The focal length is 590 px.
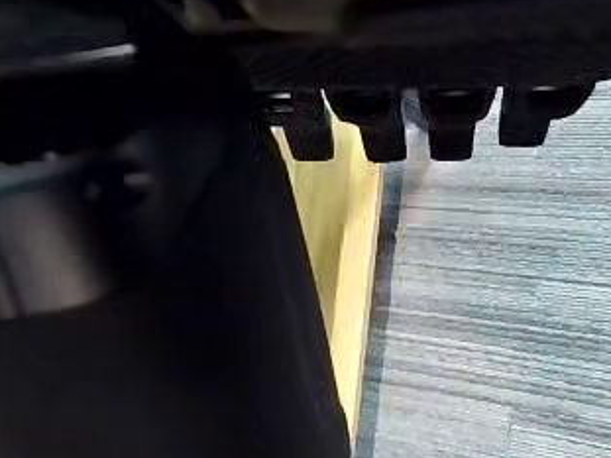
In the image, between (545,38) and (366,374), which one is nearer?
(545,38)

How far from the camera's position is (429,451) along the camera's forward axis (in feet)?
1.912

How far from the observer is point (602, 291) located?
52.0 cm

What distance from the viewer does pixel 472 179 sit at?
590 mm

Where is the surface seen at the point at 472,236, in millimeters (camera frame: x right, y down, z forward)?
(169, 8, 584)

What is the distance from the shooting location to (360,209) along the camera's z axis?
0.535 metres

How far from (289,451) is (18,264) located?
0.104 feet

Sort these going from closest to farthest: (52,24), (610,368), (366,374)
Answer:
(52,24) < (610,368) < (366,374)

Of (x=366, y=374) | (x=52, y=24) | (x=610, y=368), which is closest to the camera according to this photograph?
(x=52, y=24)

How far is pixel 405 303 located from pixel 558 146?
0.222m

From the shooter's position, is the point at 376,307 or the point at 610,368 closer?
the point at 610,368

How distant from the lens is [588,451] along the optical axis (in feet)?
1.678

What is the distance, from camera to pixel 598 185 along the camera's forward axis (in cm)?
53.0

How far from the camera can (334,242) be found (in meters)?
0.532

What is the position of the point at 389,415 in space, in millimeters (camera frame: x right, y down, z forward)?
(87, 194, 606)

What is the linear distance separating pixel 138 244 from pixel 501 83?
0.046 metres

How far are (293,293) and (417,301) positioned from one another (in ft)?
1.827

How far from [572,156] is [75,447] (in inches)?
22.38

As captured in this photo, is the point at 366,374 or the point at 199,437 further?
the point at 366,374

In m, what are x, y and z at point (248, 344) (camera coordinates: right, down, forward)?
(-0.006, 0.012, 0.060)

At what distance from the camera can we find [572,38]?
0.197 ft

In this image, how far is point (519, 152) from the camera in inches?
22.43

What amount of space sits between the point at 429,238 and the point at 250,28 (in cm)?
56.7
